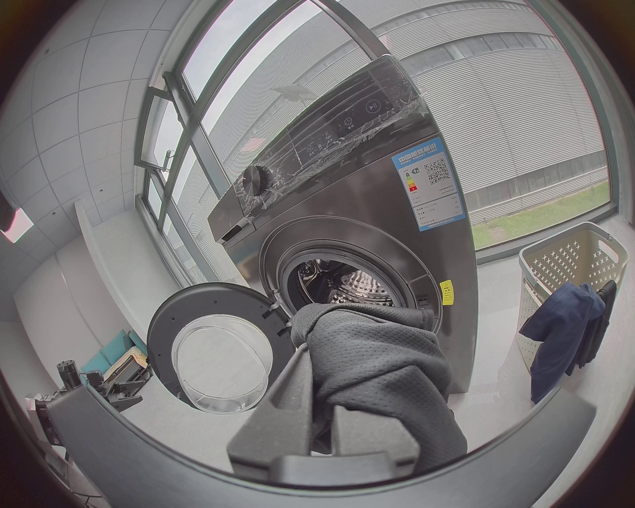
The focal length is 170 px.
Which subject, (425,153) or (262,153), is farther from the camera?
(262,153)

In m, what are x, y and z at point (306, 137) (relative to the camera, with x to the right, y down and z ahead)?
(-0.017, -0.173, 0.225)

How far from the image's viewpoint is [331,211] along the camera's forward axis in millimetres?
274

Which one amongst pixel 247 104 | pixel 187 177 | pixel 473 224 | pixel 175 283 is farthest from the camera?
pixel 175 283

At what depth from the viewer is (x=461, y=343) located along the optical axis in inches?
10.66

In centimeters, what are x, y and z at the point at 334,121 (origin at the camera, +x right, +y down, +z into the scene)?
(2.2, -17.9, 19.6)

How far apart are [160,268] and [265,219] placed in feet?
13.066

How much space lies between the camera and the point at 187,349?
35.2cm

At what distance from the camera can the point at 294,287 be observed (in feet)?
1.593

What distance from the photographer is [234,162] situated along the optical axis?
1.280 metres

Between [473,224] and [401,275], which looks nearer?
[401,275]

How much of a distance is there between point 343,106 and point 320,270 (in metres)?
0.661

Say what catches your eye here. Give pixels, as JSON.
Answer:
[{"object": "laundry basket", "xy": [568, 255]}, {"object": "blue garment", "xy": [559, 331]}, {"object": "grey garment", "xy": [384, 356]}]

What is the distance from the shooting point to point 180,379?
0.319m

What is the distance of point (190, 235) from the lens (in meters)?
2.253

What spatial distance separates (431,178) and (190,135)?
1.917 metres

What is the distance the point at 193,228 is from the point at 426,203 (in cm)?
274.7

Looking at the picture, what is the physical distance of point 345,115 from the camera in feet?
0.609
